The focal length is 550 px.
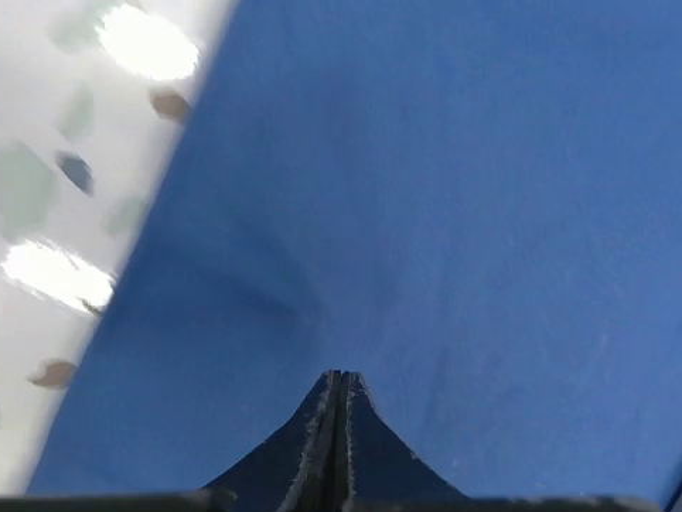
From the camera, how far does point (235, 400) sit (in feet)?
0.606

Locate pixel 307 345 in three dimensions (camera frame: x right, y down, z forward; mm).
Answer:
(-11, 30, 185)

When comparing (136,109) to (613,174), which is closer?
(136,109)

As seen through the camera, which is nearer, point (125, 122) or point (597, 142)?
point (125, 122)

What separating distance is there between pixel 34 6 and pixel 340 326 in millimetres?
122

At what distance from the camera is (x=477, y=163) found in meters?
0.181

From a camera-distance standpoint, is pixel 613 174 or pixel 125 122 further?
pixel 613 174

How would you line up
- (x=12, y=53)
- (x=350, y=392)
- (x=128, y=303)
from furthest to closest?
(x=128, y=303), (x=12, y=53), (x=350, y=392)

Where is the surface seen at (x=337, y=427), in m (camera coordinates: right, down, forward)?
(-0.001, 0.032, 0.101)

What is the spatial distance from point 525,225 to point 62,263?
0.485 feet

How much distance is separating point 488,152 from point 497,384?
0.284ft

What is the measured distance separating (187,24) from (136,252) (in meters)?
0.066

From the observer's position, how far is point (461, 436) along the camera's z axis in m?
0.207

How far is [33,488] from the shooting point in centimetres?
17.8

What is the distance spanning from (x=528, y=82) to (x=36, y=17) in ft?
0.465

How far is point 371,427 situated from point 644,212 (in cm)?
15.3

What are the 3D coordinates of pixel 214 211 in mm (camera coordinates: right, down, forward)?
(-38, -13, 168)

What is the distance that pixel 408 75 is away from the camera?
0.559 feet

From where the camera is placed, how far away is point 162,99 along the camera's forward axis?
0.158 m

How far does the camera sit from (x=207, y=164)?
0.165 m

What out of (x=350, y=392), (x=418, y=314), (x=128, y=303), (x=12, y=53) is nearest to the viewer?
(x=350, y=392)

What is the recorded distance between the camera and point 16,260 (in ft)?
0.528

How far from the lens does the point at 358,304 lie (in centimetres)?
18.5
